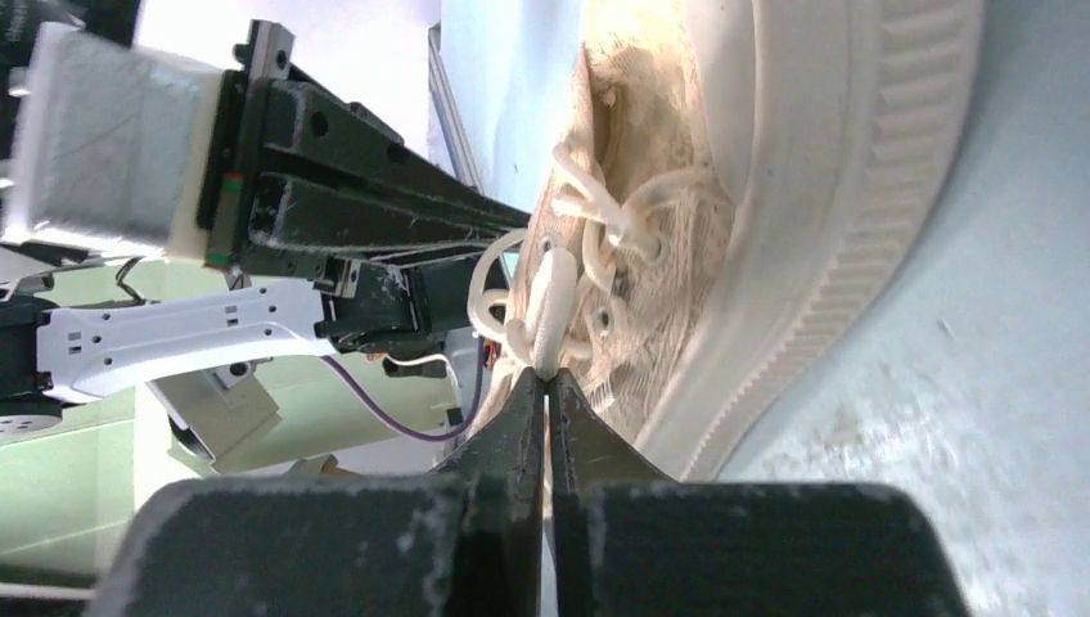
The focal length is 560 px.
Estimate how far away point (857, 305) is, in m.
0.132
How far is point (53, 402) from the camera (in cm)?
40.2
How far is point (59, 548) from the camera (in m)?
2.229
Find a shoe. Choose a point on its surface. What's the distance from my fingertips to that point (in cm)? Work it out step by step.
Where the fingertips would meet: pixel (547, 376), depth ~ 14.9 cm
Shoe: pixel (755, 151), depth ~ 10.2 cm
Ahead = object depth - fingertip depth = 10.2 - 14.9 = -4.7 cm
Right of the fingertips ~ 3.9 cm
Down from the fingertips ~ -4.7 cm
Distance = sqrt(ahead**2 + right**2 + down**2) = sqrt((-4.7)**2 + 3.9**2 + (-4.7)**2) = 7.7 cm
